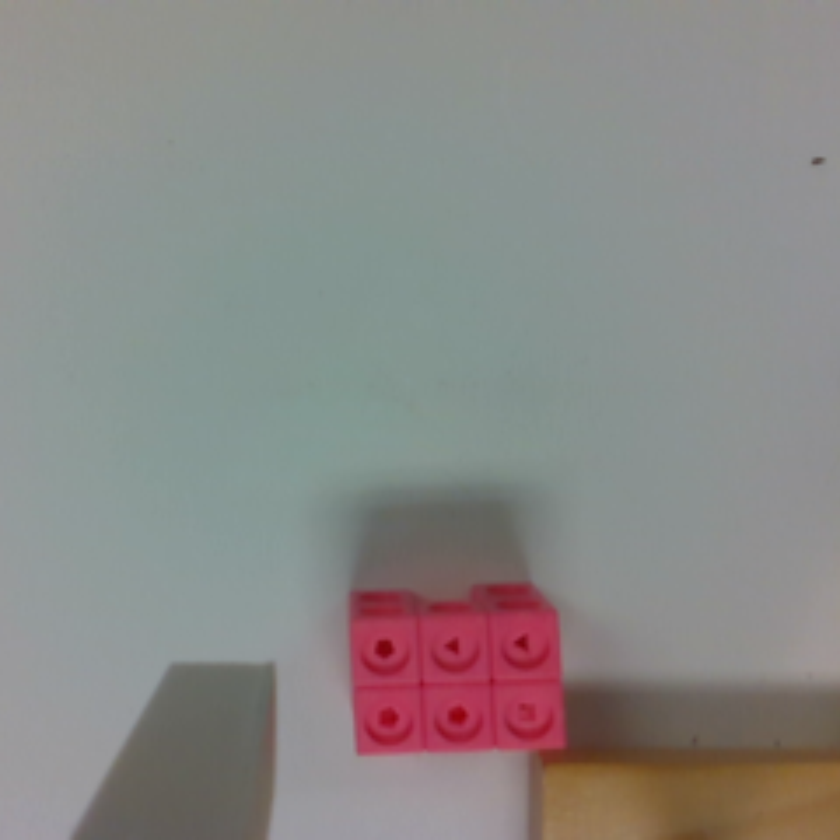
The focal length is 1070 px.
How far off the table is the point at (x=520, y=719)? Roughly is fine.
It's 0.04 m up.
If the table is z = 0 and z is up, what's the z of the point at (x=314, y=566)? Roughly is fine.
Its height is 0.00 m.
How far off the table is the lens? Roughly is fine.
The camera is at 0.33 m.
